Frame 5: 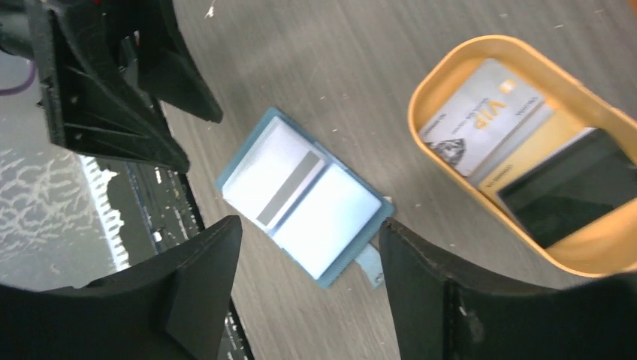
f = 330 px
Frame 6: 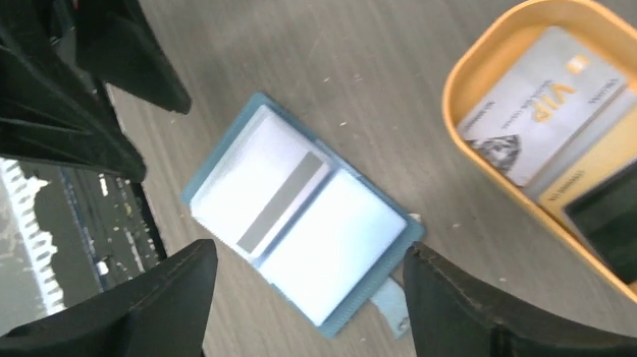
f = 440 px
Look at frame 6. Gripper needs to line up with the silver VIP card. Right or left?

Right

